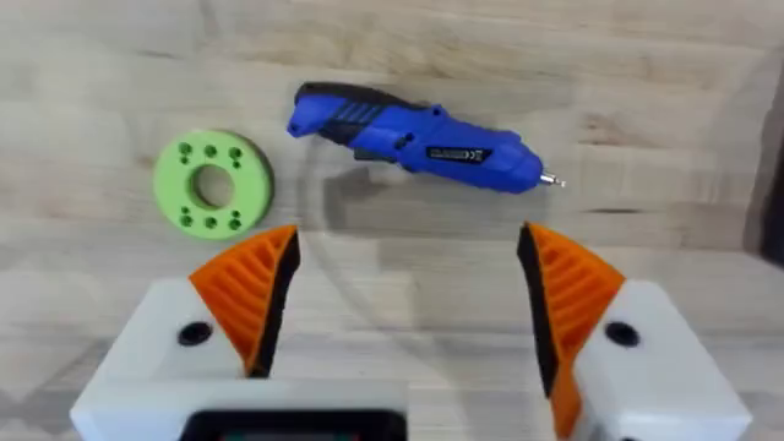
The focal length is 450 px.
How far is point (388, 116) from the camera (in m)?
0.329
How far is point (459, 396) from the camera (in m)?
0.424
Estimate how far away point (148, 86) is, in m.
0.360
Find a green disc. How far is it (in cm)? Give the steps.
Position in the image: (208, 147)
Opposite edges: (154, 184), (272, 184)
Apparent size = 272 − 154 = 118 px
Actual size ≈ 9.1 cm
Depth = focal length × actual size ÷ apparent size = 450 × 9.1 ÷ 118 = 34.7 cm
